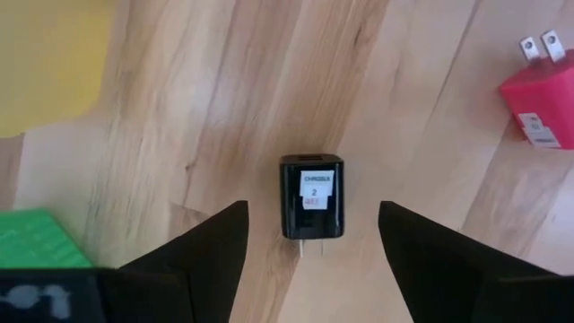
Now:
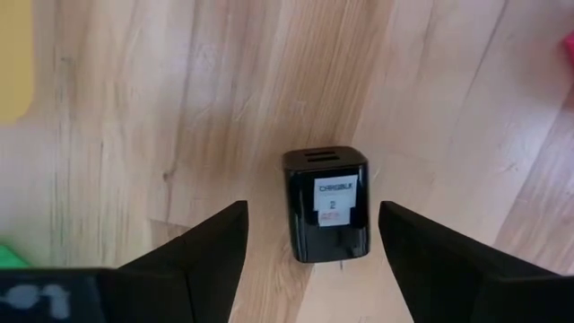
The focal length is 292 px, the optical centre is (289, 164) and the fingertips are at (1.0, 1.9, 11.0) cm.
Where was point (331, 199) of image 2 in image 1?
[313, 187]
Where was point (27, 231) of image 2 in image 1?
[69, 204]
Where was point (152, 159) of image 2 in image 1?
[178, 152]
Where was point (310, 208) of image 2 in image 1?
[297, 194]
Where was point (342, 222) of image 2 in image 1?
[320, 207]
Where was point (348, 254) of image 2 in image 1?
[326, 234]
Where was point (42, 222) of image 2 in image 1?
[84, 197]
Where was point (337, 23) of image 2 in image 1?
[330, 61]
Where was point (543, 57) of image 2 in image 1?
[484, 99]
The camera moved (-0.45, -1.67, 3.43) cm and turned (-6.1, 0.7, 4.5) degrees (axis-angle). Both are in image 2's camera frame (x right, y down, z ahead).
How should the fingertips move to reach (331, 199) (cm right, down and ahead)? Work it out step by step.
In image 1: (313, 187)
Lens distortion: small
Without the rotation = (313, 187) rotated by (6.1, -0.7, -4.5) degrees = (310, 154)
Disparity in y = 154 − 199 = -45 px
Pixels from centre = 154 − 164 = -10 px
Depth = (focal length × move down − pixels from centre × move ahead) ÷ disparity = (292 × (-1.67) − (-10) × 3.43) ÷ (-45) = (-487.64 − (-34.3)) ÷ (-45) = -453.34 ÷ (-45) = 10.1 cm
Right of the camera = (x − centre x) × depth ÷ focal length = (331 − 289) × 10.1 ÷ 292 = 1.5 cm
Down from the camera = (y − centre y) × depth ÷ focal length = (199 − 164) × 10.1 ÷ 292 = 1.2 cm
Offset = (right, down, depth) − fingertips = (1.5, 1.2, 10.1) − (1.0, 1.9, 11.0) = (0.5, -0.7, -0.9) cm
Would closing now pinch that exact spot? yes
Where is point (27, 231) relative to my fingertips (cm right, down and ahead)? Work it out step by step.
In image 1: (69, 204)
Lens distortion: small
Without the rotation = (69, 204) rotated by (6.1, -0.7, -4.5) degrees = (69, 190)
Disparity in x = 69 − 27 = 42 px
Pixels from centre = 69 − 289 = -220 px
Depth = (focal length × move right − pixels from centre × move ahead) ÷ disparity = (292 × (-0.45) − (-220) × 3.43) ÷ 42 = (-131.4 − (-754.6)) ÷ 42 = 623.2 ÷ 42 = 14.8 cm
Right of the camera ≈ -13.5 cm
Down from the camera ≈ 3.5 cm
Offset = (right, down, depth) − fingertips = (-13.5, 3.5, 14.8) − (1.0, 1.9, 11.0) = (-14.5, 1.6, 3.8) cm
Would closing now pinch that exact spot? no
